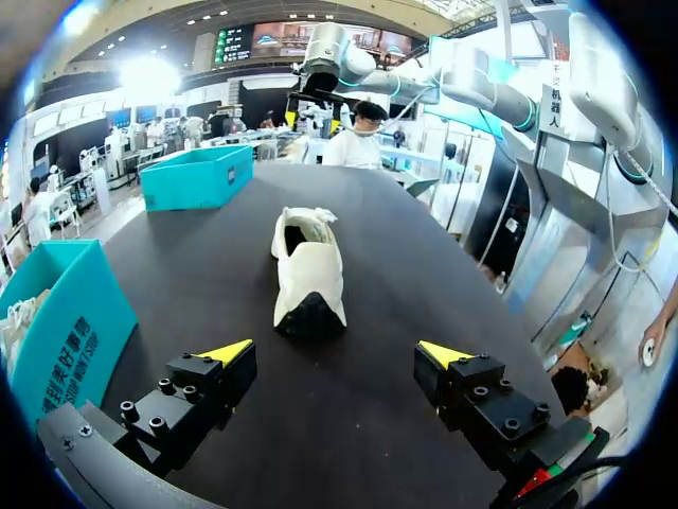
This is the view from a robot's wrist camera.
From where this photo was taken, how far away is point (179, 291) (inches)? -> 11.6in
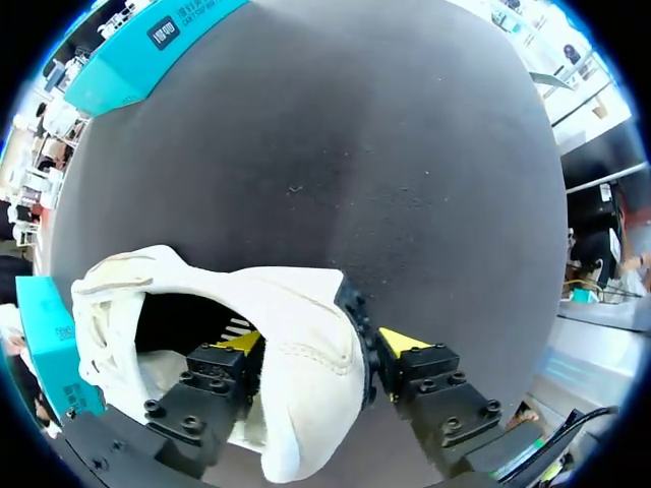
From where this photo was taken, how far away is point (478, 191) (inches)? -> 6.1in
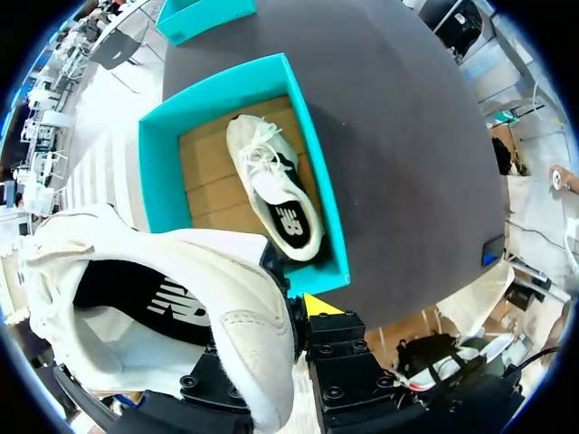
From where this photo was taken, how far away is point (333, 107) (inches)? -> 13.8in
